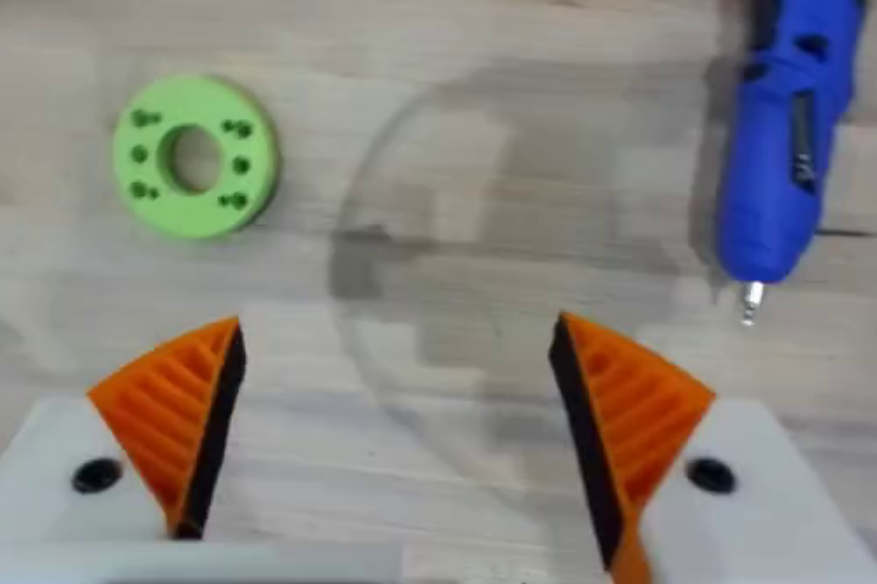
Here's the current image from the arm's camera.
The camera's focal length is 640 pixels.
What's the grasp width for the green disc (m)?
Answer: About 0.091 meters across.
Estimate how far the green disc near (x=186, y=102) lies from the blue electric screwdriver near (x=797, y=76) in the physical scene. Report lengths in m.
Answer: Roughly 0.305 meters.
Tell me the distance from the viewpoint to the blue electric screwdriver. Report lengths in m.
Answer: Around 0.304 meters.
